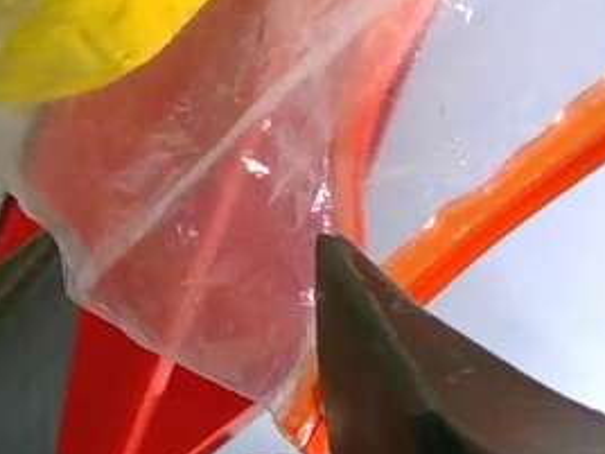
what's the real distance point [206, 421] to point [387, 364]
Give it in inches.
12.5 inches
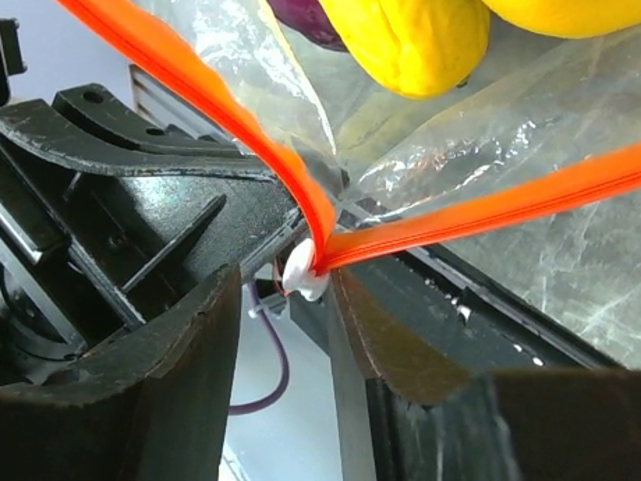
what's the real distance point [577, 310] to point [417, 124]
Give it in inches.
4.3 inches
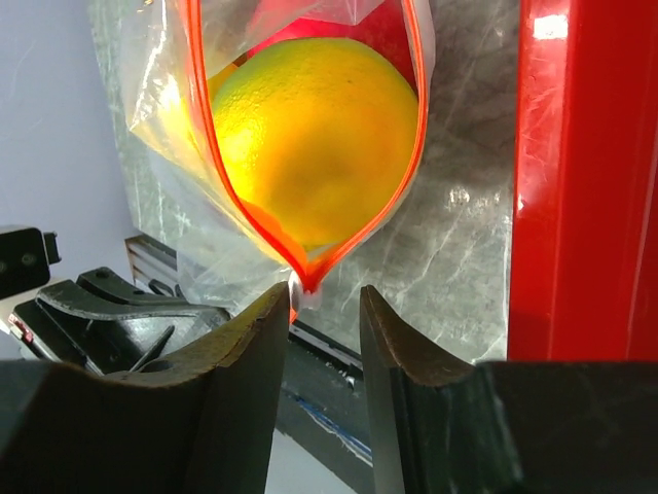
what's the real distance point [297, 151] to point [497, 308]
Give it in inches.
5.4 inches
